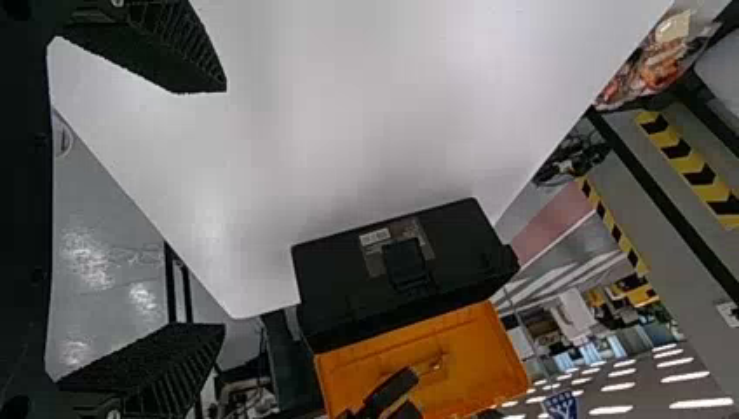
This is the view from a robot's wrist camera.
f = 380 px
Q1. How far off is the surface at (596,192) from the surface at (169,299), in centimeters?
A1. 270.4

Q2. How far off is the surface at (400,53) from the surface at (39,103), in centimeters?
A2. 29.7

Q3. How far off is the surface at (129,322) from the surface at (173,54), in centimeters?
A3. 307.7

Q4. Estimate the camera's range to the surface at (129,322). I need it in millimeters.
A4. 2640

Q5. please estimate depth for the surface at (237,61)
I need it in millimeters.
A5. 303

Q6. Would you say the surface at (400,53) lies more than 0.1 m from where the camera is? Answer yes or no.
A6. yes

